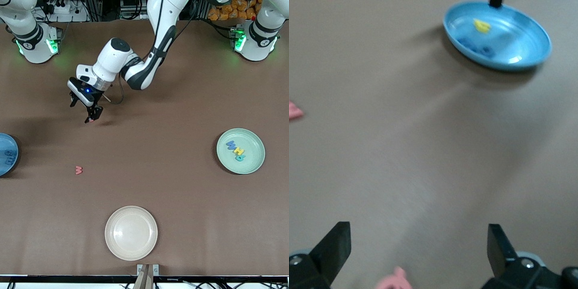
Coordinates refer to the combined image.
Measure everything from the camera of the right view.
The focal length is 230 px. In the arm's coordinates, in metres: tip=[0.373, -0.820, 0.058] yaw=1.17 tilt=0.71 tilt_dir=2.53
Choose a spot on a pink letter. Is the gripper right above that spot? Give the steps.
Pink letter: pixel (394, 280)
Going straight down, the gripper lands at: (411, 252)
Offset right in the picture ≈ -0.014 m
Offset up in the picture ≈ -0.023 m
Picture right, in the arm's axes = (cos(yaw), sin(yaw)) = (cos(1.17), sin(1.17)) = (0.390, 0.921)
Picture up, in the arm's axes = (-sin(yaw), cos(yaw)) = (-0.921, 0.390)
Move = offset right * picture right + offset up * picture up = -0.014 * (0.390, 0.921) + (-0.023) * (-0.921, 0.390) = (0.016, -0.022) m
Goal = tip + move = (0.373, -0.820) + (0.016, -0.022) = (0.389, -0.842) m
Distance to move = sqrt(0.016^2 + (-0.022)^2) = 0.027 m
Lined up (within 0.02 m)? 0.027 >= 0.02, so no
